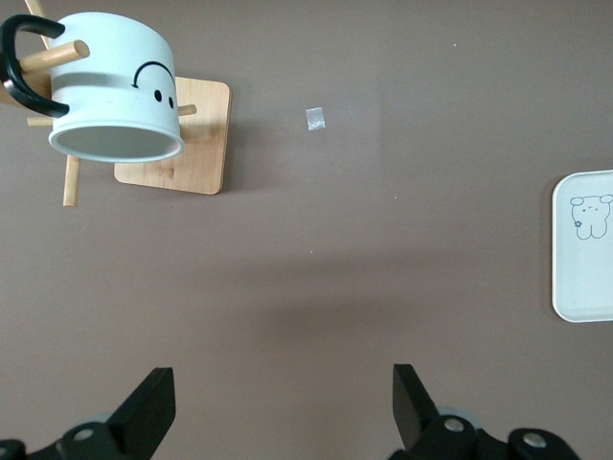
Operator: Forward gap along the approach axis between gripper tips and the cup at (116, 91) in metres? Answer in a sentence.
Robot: Moving straight along its axis, the tool tip reaches the level of the cup at (116, 91) after 0.107 m.
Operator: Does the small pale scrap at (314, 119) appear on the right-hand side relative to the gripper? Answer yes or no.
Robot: Yes.
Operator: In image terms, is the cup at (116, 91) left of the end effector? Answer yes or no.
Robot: Yes.
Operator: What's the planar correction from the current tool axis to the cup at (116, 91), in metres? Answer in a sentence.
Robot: The in-plane displacement from the gripper axis to the cup at (116, 91) amounts to 0.125 m to the left and 0.153 m up.
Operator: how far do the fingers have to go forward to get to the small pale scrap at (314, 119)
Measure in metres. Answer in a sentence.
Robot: Looking down the gripper's axis, the fingertips are behind the small pale scrap at (314, 119) by 0.388 m.
